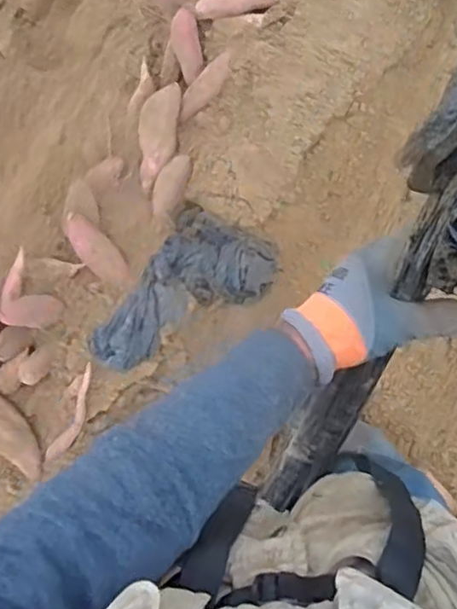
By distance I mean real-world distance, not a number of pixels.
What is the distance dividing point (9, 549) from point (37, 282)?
4.125 feet

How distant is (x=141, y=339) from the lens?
145.0 cm

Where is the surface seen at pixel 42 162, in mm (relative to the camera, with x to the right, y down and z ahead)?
(-496, -392, 1730)

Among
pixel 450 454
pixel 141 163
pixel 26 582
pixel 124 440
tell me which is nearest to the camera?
pixel 26 582

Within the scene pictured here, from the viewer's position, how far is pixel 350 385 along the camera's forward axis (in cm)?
57.3

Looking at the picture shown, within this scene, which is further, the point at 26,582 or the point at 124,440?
the point at 124,440

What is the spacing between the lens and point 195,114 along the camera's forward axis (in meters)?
1.61

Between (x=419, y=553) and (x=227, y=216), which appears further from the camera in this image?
(x=227, y=216)

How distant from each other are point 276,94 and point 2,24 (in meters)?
0.85

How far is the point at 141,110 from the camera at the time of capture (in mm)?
1609

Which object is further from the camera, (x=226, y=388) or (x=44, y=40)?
(x=44, y=40)

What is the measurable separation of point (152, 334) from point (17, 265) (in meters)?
0.38

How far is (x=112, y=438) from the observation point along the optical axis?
0.43 metres

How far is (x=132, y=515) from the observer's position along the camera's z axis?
1.338ft

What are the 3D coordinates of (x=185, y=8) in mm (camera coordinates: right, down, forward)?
(-107, -740, 1492)

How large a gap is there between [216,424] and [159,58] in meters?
1.39

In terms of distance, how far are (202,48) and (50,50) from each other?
1.612ft

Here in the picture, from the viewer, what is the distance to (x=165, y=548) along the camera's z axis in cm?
42.8

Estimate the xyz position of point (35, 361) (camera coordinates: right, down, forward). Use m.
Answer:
(-0.437, 0.122, 1.540)

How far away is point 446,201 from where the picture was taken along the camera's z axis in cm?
35.2

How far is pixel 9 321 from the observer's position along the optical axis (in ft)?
4.78

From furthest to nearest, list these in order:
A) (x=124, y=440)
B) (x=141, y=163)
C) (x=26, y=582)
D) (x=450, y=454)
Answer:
(x=141, y=163) → (x=450, y=454) → (x=124, y=440) → (x=26, y=582)

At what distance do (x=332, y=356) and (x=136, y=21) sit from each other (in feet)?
4.92
